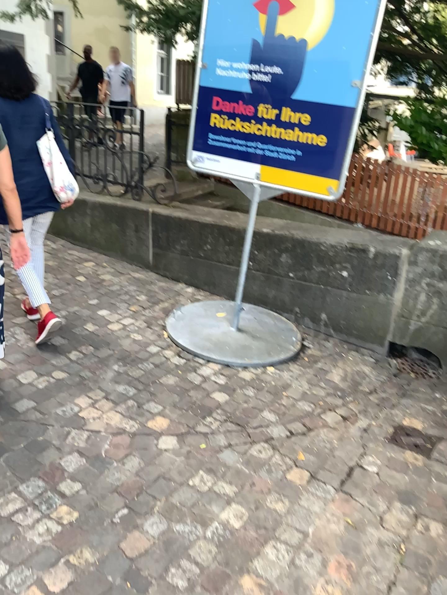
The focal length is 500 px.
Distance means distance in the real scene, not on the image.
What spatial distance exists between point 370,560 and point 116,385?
1.49m

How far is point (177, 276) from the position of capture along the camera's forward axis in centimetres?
421

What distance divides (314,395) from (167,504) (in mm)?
1174

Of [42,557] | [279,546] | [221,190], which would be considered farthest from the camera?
[221,190]

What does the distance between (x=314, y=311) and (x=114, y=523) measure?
2.26m

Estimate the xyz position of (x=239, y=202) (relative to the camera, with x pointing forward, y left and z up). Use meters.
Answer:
(4.16, -0.14, 0.75)

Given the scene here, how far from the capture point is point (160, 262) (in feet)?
14.0

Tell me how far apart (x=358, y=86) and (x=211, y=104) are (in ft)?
3.02

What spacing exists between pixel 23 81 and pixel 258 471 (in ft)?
7.86

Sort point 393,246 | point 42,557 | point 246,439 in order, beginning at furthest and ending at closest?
point 393,246 → point 246,439 → point 42,557

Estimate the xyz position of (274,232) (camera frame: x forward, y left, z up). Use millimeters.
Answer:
(3684, -387, 436)

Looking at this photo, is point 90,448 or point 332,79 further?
point 332,79

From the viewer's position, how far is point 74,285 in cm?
382

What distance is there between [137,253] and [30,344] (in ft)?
5.30

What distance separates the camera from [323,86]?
8.96 feet

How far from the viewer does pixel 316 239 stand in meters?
3.52

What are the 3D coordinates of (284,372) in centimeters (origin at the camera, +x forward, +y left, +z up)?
(302, -37, -49)

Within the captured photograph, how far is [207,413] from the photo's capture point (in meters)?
2.52

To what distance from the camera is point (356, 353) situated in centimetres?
339

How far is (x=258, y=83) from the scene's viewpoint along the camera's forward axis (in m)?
2.92

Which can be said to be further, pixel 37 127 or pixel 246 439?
pixel 37 127

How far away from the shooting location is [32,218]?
2541 millimetres

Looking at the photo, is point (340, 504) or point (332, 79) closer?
point (340, 504)
